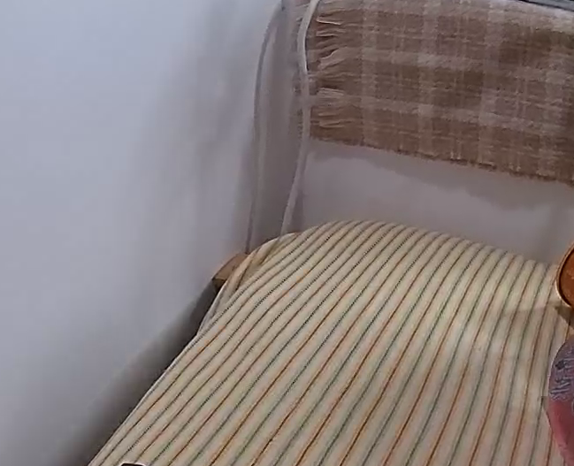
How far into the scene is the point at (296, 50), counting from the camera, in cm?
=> 42.0 centimetres
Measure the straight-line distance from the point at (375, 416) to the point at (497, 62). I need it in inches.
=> 10.5 inches
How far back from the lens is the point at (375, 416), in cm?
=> 25.3 centimetres
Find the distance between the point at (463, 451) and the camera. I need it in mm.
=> 227 millimetres
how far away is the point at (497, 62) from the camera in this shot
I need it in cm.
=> 36.3 centimetres
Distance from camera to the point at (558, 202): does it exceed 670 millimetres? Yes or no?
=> no
